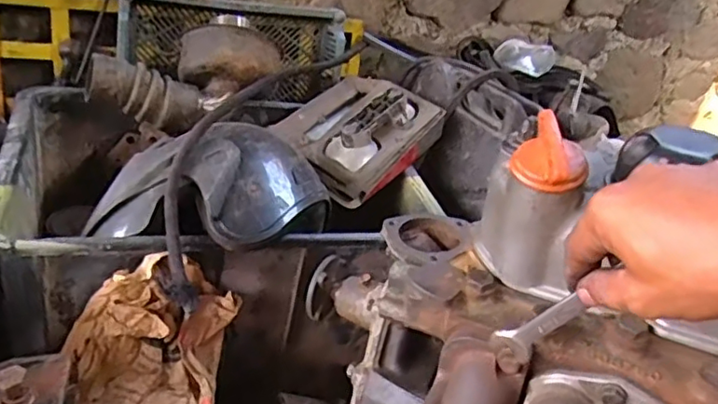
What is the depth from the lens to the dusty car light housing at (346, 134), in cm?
99.1
